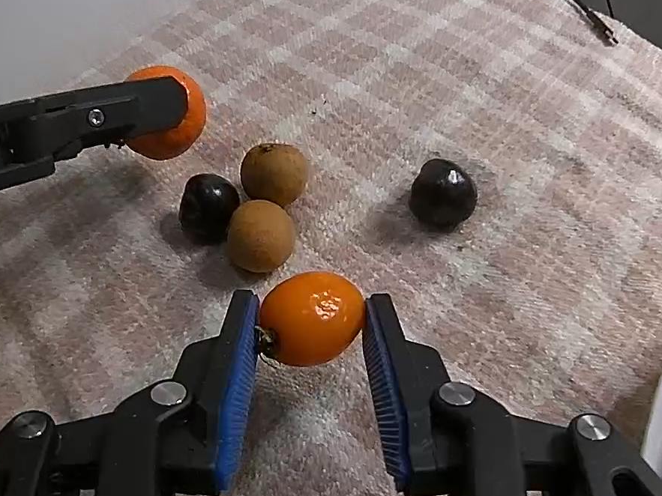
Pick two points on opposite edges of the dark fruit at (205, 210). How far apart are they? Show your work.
True span ~ 2.7 cm
Edges: (193, 240), (220, 176)
Apparent span = sqrt((220 - 193)**2 + (240 - 176)**2) = 69 px
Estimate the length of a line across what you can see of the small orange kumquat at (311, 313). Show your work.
True span ~ 2.7 cm
Edges: (311, 271), (311, 366)
Apparent span = 366 - 271 = 95 px
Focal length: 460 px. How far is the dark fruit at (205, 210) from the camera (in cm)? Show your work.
Distance from the camera = focal length * true span / apparent span = 460 * 2.7 / 69 = 18.0 cm
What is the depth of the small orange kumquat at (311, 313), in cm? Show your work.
Distance from the camera = focal length * true span / apparent span = 460 * 2.7 / 95 = 13.1 cm
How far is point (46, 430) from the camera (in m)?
0.06
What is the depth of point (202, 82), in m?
0.24
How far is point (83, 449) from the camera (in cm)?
6.4
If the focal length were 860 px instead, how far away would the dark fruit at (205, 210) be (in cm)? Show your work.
Distance from the camera = focal length * true span / apparent span = 860 * 2.7 / 69 = 33.7 cm
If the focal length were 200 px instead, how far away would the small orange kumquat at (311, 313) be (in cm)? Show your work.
Distance from the camera = focal length * true span / apparent span = 200 * 2.7 / 95 = 5.7 cm
